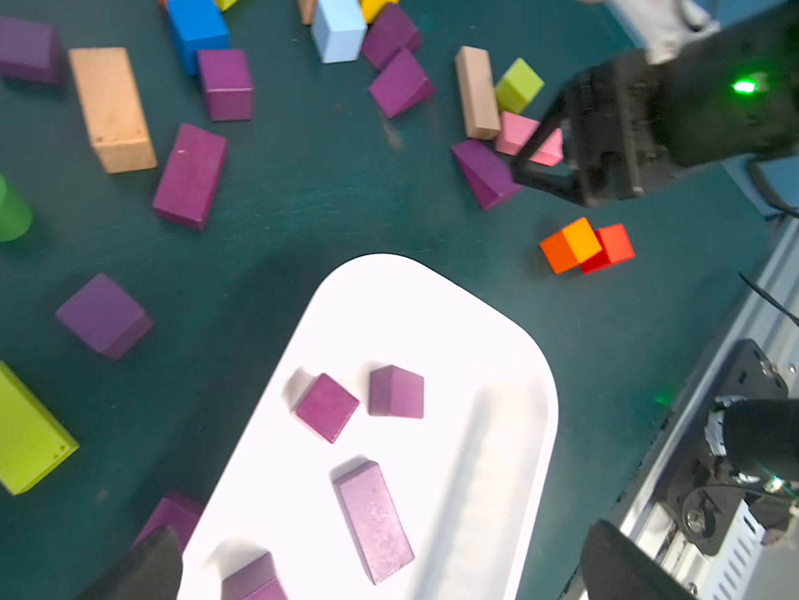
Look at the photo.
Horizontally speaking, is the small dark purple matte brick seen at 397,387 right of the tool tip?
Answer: Yes
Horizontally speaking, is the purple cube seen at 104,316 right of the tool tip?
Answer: No
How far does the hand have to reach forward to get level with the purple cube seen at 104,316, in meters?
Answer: Looking down the gripper's axis, the fingertips are behind the purple cube seen at 104,316 by 0.121 meters.
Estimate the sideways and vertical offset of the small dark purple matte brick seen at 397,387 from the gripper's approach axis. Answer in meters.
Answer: To line the gripper up with the small dark purple matte brick seen at 397,387 in its own frame, it should move 0.011 meters to the right and 0.073 meters down.
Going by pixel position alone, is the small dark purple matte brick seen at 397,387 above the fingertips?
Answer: Yes.
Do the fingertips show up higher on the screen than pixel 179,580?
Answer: Yes.
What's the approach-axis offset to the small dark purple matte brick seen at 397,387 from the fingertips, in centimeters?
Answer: The along-axis distance from the fingertips to the small dark purple matte brick seen at 397,387 works out to 14.4 centimeters.
